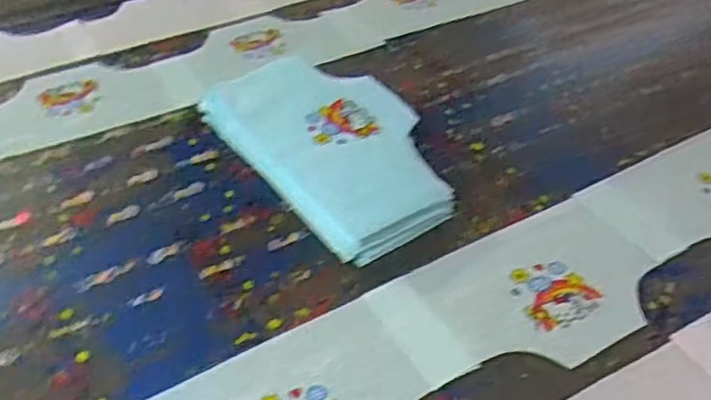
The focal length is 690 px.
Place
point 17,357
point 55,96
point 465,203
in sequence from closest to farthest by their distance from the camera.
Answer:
point 17,357 < point 465,203 < point 55,96

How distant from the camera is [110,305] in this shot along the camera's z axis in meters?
0.66

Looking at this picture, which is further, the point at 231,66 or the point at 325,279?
the point at 231,66

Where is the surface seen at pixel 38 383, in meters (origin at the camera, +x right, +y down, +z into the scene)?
(-0.278, 0.160, 0.594)

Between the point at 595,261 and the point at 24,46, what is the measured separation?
81.2cm

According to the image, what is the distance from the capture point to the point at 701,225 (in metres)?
0.74

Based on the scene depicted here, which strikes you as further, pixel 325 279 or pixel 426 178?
pixel 426 178

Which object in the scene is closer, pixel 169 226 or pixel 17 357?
pixel 17 357

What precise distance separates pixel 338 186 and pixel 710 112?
1.637 feet

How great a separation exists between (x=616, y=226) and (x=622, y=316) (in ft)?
0.41

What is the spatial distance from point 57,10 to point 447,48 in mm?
650

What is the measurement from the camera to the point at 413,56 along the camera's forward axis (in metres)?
0.98

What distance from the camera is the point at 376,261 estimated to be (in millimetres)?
699

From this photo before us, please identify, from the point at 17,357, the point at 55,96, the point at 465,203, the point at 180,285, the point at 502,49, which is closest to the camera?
the point at 17,357

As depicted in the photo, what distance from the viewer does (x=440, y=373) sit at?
60.9cm

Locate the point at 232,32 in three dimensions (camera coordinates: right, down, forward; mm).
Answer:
(-182, -248, 1019)

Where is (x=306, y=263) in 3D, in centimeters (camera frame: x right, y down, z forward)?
(-5.0, 6.5, 70.0)

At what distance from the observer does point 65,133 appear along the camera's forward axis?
2.802 feet

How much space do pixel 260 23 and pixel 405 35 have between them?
223 millimetres

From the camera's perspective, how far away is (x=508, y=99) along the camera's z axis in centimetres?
91.2

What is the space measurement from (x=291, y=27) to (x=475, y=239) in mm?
492

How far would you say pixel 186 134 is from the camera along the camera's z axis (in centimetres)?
84.9

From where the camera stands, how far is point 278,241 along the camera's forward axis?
28.38 inches
